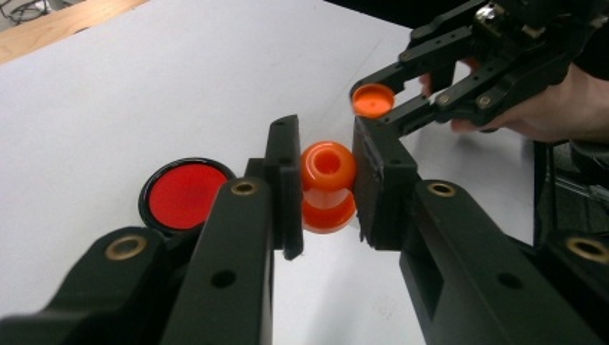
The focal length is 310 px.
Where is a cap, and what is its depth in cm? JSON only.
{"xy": [372, 99], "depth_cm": 20.4}
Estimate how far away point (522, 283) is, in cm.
5.1
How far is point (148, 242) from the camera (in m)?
0.061
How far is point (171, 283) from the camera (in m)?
0.064
